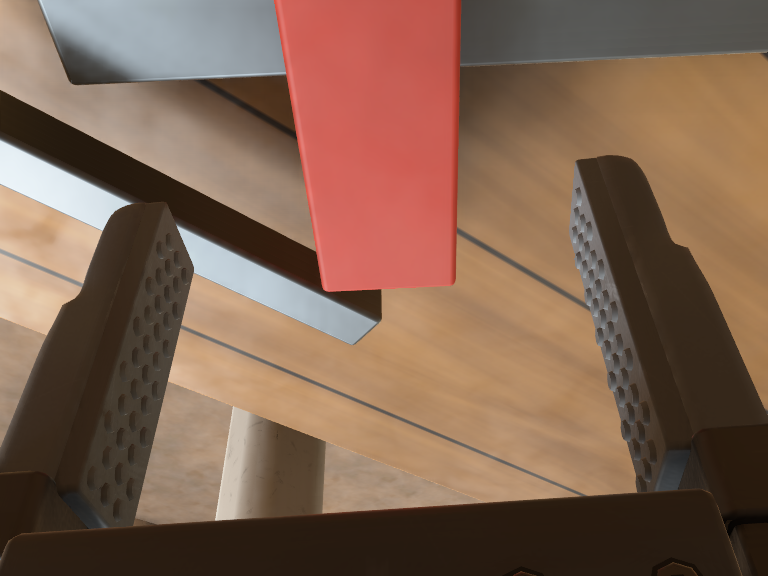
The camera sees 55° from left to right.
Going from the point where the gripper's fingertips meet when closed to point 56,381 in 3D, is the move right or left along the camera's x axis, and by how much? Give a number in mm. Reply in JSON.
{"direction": "left", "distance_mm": 42}

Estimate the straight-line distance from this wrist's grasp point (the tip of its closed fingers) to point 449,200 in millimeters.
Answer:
68

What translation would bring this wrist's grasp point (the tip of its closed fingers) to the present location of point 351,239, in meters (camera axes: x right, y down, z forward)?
(-0.007, -0.001, 0.074)

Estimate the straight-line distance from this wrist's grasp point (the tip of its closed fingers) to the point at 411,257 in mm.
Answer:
80

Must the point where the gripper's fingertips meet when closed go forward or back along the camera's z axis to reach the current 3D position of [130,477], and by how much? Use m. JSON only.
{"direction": "back", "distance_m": 0.027}

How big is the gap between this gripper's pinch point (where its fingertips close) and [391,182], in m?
0.062

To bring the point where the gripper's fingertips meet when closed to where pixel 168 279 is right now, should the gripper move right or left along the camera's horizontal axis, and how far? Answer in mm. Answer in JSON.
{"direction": "left", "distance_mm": 34}

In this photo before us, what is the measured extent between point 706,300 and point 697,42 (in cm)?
13.2

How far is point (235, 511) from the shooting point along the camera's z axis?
670 mm

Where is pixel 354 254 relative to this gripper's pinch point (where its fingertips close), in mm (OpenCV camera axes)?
(-6, 3, 78)

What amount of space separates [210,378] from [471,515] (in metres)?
0.282

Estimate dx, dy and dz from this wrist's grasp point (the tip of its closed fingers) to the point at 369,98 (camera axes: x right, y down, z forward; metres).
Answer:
(-0.001, -0.032, 0.042)

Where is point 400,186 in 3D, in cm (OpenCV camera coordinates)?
(0.4, -2.6, 19.1)

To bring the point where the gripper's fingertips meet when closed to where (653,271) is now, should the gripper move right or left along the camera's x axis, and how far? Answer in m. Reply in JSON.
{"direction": "right", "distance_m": 0.039}

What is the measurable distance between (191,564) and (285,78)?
183 millimetres

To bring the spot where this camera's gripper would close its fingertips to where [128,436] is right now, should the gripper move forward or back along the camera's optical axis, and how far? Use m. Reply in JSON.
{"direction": "back", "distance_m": 0.028}

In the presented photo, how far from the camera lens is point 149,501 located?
2014mm

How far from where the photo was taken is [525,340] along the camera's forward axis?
12.56 inches

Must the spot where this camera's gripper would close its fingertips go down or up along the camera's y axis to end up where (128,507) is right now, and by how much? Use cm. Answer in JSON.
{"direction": "down", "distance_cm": 4.3}

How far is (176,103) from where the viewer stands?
0.233 m
